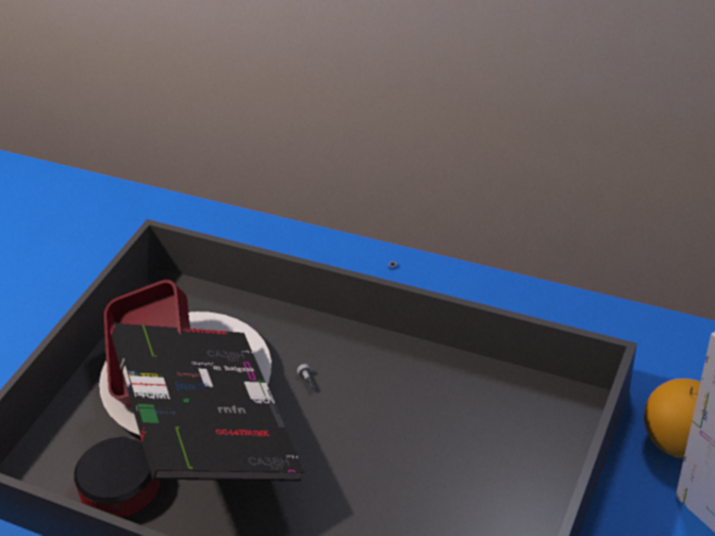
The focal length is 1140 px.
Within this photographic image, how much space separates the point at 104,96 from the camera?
192.4 centimetres

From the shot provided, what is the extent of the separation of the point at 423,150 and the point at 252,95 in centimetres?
28.9

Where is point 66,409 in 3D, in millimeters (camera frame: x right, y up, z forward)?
(-326, -159, 1264)

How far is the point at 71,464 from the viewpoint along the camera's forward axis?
1.206m

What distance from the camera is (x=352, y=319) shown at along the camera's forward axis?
1.343 metres

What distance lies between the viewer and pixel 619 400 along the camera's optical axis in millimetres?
1167

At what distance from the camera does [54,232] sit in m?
1.502

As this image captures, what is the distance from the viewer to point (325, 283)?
132.2cm

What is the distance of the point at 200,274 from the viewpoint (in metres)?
1.407

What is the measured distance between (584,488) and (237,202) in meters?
1.040

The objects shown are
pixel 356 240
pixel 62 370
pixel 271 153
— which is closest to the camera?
pixel 62 370

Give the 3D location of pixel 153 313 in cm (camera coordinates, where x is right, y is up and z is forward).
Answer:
(-23.2, -5.2, 129.0)

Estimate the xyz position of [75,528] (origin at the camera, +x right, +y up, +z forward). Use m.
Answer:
(-0.275, -0.254, 1.099)

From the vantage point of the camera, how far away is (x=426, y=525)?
112.7 cm

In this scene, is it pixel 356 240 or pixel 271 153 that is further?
pixel 271 153

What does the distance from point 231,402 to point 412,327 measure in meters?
0.251

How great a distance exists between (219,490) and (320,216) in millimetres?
799

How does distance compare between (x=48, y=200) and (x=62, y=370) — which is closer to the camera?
(x=62, y=370)

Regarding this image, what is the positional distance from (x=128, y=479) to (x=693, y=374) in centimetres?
61.6

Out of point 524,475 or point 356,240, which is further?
point 356,240

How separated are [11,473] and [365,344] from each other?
417mm

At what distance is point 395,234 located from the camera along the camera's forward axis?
1857 millimetres

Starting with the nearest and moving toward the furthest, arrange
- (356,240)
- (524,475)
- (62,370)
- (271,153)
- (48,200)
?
(524,475) < (62,370) < (356,240) < (48,200) < (271,153)
